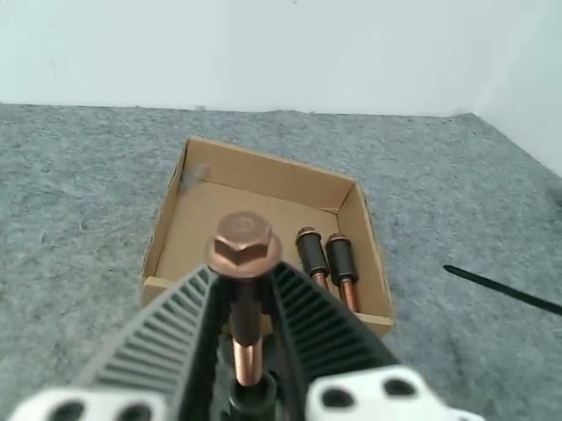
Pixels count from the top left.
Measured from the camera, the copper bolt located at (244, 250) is 10.7 cm away.
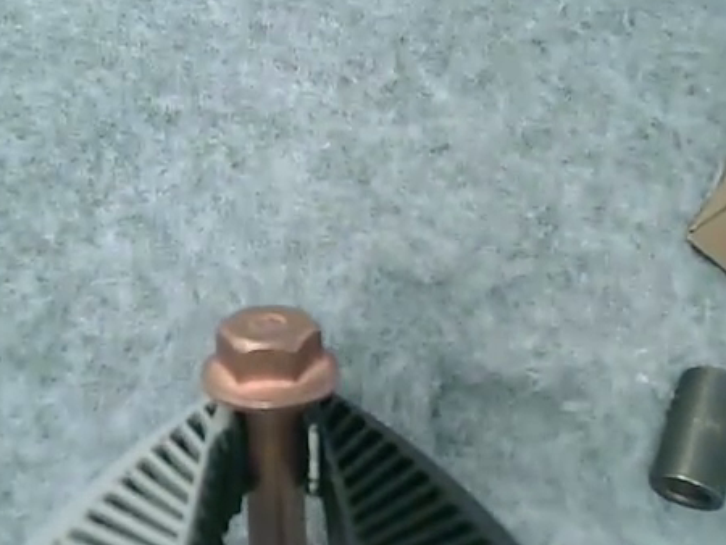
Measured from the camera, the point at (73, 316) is 18.2 cm away.
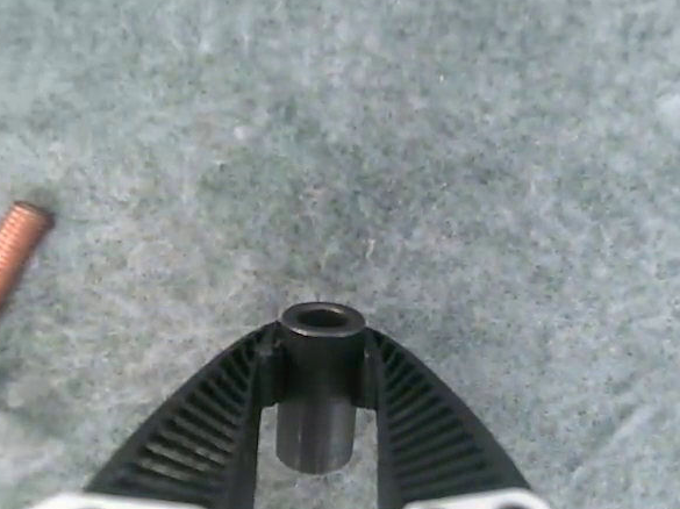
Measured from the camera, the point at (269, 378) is 11.4 cm away.
